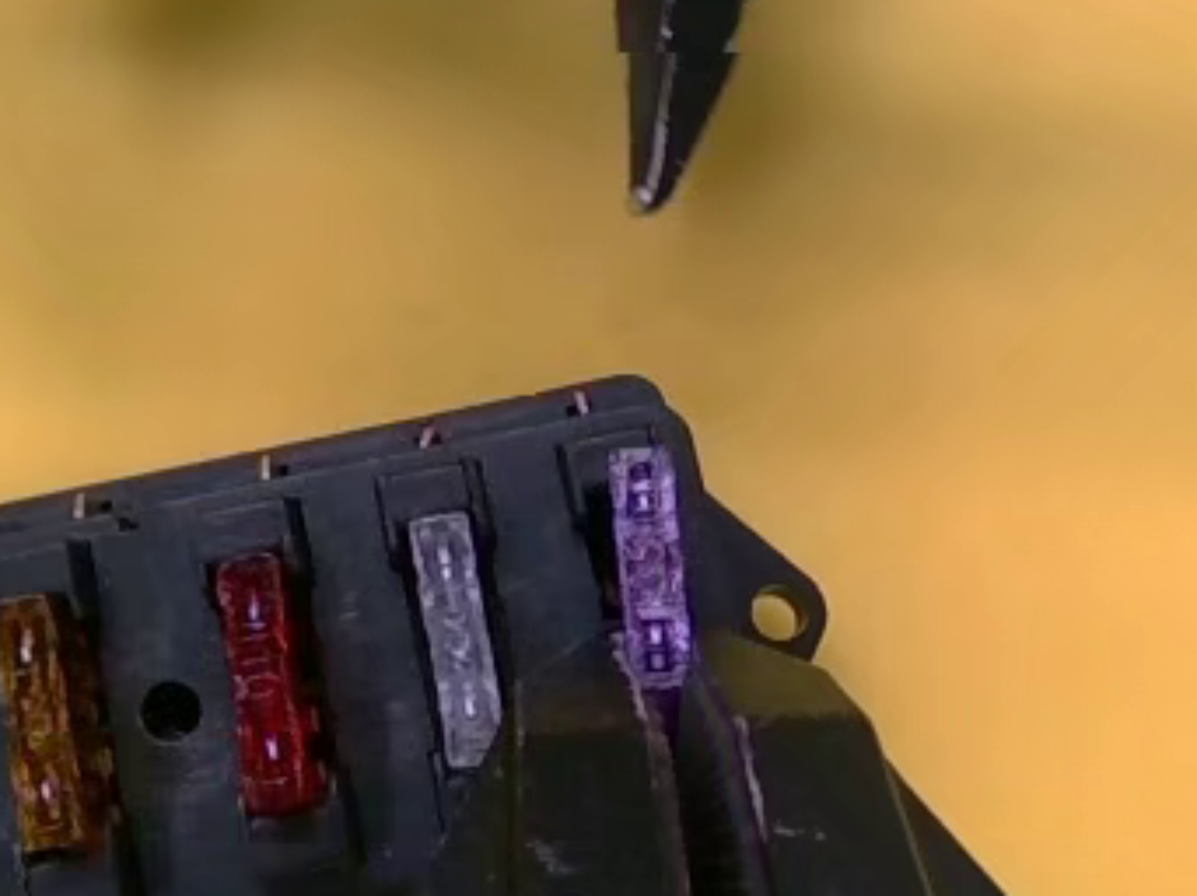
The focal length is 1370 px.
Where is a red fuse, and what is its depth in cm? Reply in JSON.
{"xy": [281, 775], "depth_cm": 11.8}
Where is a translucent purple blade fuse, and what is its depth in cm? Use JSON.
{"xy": [470, 705], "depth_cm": 11.9}
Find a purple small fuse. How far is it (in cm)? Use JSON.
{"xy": [649, 537], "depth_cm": 11.0}
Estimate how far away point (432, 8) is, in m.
0.164
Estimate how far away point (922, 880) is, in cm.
6.9
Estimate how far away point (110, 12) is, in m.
0.166
